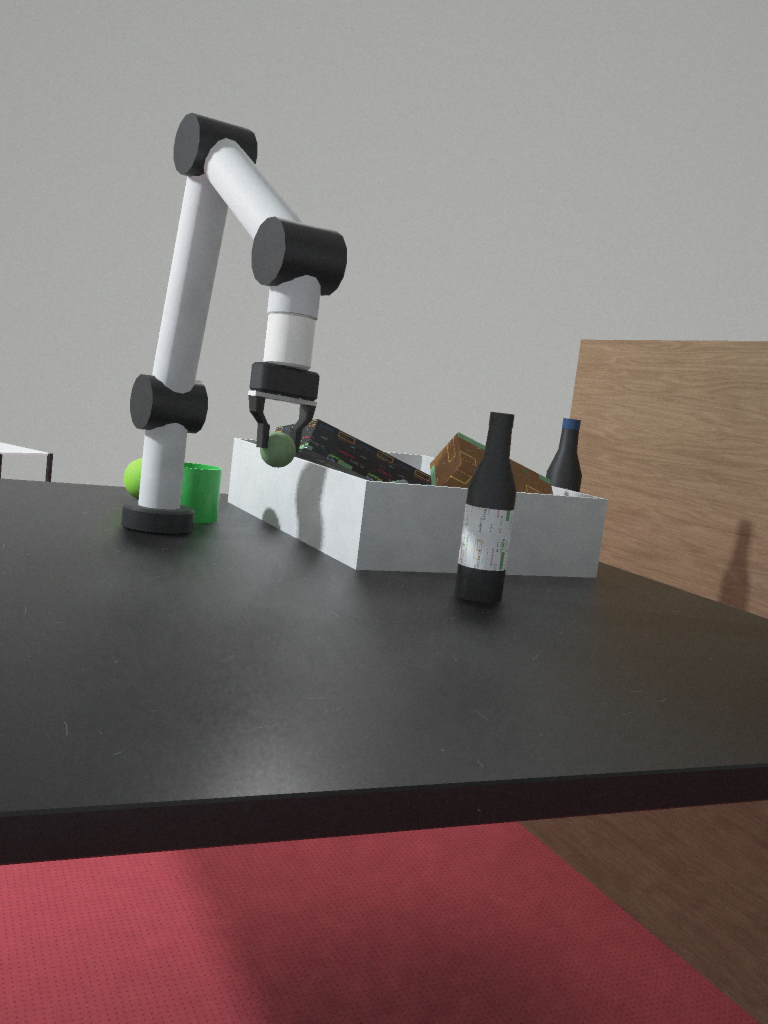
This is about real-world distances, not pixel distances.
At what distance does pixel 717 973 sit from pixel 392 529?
109.3cm

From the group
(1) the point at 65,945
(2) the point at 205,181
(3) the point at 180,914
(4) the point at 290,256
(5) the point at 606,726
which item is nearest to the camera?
(5) the point at 606,726

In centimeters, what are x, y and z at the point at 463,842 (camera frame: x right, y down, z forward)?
(18.0, 74.7, 225.8)

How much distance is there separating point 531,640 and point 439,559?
0.35m

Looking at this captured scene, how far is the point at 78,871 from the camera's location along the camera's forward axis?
1.93 metres

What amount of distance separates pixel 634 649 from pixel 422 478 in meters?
0.72

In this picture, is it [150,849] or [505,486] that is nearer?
[150,849]

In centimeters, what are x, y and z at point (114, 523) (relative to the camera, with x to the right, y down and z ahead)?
(-39.7, 1.7, 147.3)

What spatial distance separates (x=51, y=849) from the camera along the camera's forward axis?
0.54 meters

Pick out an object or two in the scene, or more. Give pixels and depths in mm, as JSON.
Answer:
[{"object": "ball", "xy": [278, 450], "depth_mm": 1175}]

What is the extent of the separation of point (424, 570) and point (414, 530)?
0.196 ft

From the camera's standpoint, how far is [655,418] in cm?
203.7

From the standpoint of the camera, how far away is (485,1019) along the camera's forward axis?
1620 mm

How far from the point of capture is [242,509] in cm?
178.8

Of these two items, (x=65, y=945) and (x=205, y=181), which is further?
(x=65, y=945)

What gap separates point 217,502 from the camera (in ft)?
5.25

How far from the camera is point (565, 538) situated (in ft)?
4.84

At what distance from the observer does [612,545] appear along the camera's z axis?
2139 mm
